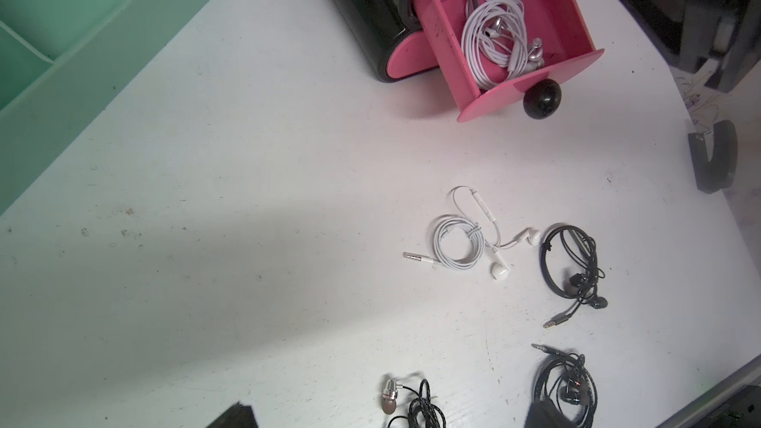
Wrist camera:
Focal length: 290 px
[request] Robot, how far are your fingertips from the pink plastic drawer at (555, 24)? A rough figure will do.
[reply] 0.37 meters
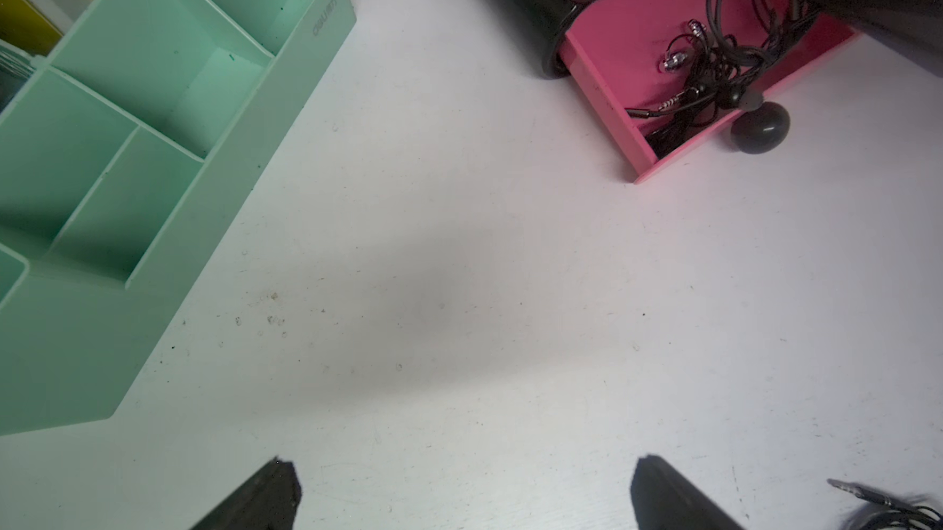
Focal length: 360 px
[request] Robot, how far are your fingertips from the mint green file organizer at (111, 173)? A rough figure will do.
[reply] 0.24 meters
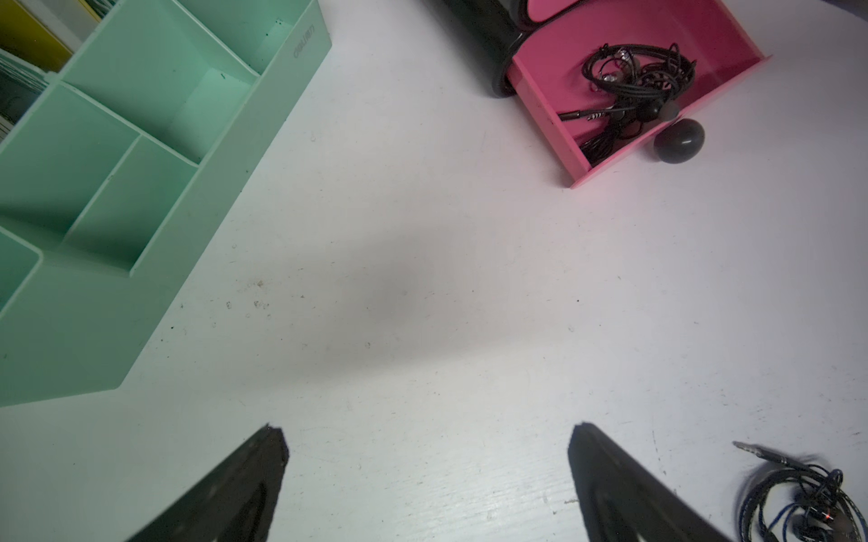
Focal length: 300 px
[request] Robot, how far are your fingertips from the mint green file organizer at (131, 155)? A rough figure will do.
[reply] 0.24 meters
